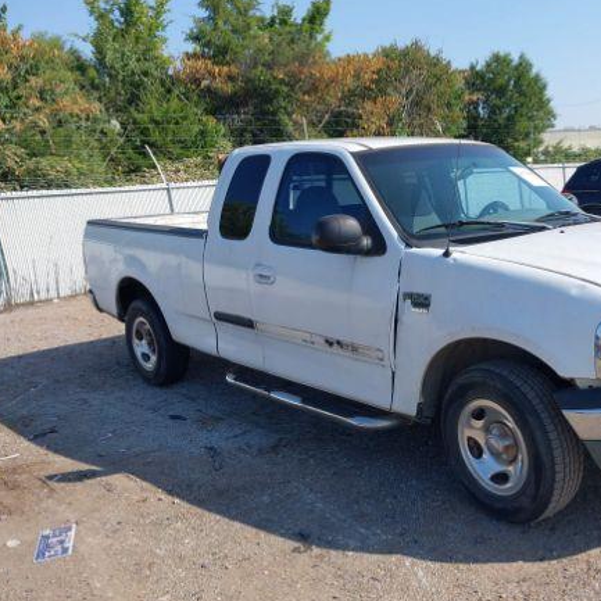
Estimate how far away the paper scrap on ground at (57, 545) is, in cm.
415.2
